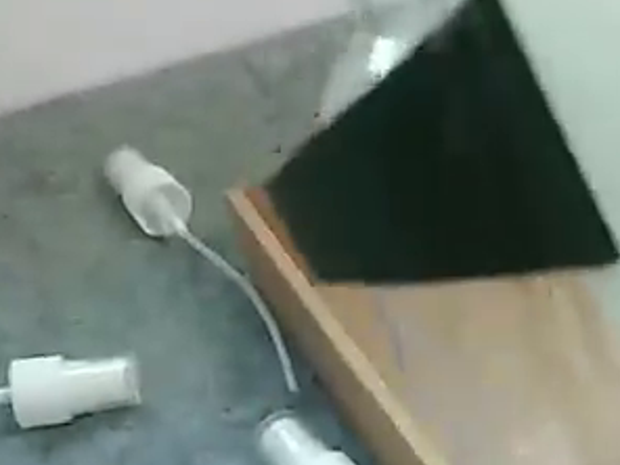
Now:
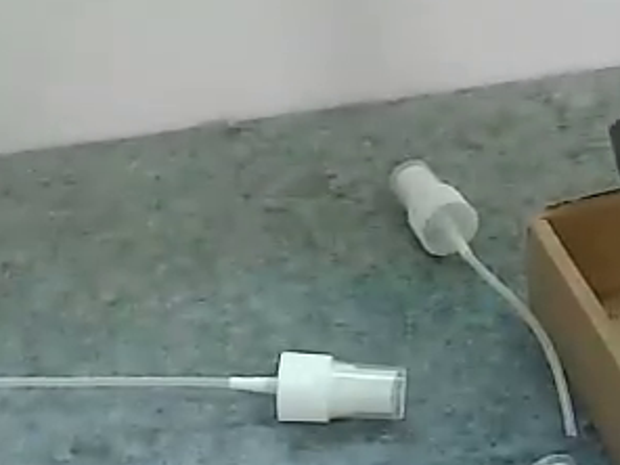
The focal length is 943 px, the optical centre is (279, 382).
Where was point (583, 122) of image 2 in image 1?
[280, 84]
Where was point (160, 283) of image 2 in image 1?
out of view
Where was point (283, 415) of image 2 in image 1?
[26, 422]
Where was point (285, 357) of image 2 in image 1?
[16, 365]
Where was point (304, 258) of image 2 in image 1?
[31, 260]
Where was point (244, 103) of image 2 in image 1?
out of view
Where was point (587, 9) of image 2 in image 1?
out of view
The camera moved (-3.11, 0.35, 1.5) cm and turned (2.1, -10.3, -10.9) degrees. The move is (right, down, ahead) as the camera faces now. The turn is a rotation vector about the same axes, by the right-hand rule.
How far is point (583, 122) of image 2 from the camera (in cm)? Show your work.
Match in image 1: (280, 84)
Lens distortion: small
With the camera's turn undone = (280, 84) rotated by (-2.1, 10.3, 10.9) degrees = (504, 137)
Shift in x = 504 - 583 = -79 px
Pixels from centre = 504 - 279 = 225 px
Depth = (focal length * move right - pixels from centre * move ahead) / shift = (943 * (-3.11) - 225 * 1.5) / (-79) = (-2932.73 - 337.5) / (-79) = -3270.23 / (-79) = 41.4 cm
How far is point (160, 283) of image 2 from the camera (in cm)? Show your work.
Match in image 1: out of view, so can't triangulate
Depth: about 38.0 cm
